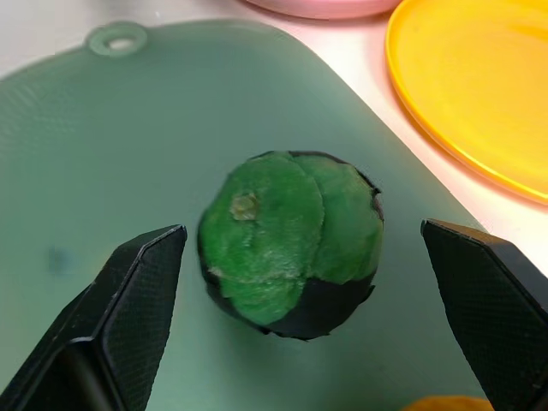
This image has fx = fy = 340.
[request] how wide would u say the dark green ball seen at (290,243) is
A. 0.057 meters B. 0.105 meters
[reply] A. 0.057 meters
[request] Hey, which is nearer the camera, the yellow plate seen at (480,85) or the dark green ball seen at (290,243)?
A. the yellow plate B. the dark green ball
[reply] B. the dark green ball
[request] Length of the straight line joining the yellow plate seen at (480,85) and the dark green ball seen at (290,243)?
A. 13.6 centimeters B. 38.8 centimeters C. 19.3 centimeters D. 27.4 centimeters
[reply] C. 19.3 centimeters
